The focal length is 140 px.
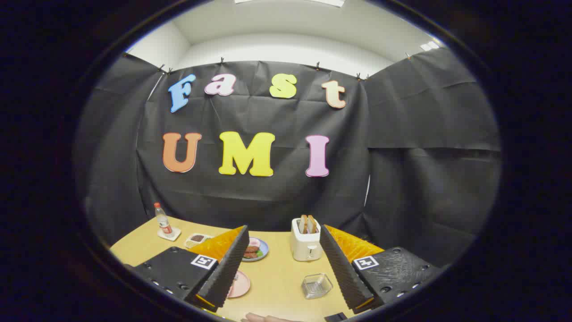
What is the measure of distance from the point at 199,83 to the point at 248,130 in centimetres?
66.5

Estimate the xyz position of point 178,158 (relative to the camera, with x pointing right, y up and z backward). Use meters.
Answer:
(-0.763, 0.044, -0.766)

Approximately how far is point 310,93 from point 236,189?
37.10 inches

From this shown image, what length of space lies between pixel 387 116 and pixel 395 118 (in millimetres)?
82

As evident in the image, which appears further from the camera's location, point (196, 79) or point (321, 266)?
point (196, 79)

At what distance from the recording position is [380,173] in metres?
0.839

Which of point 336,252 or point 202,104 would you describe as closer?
point 336,252

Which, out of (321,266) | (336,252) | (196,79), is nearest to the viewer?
(336,252)

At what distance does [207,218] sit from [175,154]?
54.7 cm

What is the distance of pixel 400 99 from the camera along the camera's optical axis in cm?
62.7

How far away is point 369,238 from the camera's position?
795mm

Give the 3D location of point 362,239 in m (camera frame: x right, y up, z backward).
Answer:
(0.555, -0.660, -0.857)

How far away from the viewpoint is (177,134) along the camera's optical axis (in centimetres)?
76.4

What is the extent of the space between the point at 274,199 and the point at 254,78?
101.2cm

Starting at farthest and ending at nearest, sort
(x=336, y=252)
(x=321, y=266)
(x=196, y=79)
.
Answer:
(x=196, y=79) > (x=321, y=266) > (x=336, y=252)

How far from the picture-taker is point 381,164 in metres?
0.835

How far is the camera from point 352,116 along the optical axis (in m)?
0.970

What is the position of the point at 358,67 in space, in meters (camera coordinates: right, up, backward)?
(0.682, 1.111, -0.985)

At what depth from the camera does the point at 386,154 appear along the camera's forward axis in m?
0.800

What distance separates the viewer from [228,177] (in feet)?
2.759

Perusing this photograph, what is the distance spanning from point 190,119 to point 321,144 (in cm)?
95.2

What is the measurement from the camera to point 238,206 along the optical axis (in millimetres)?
842
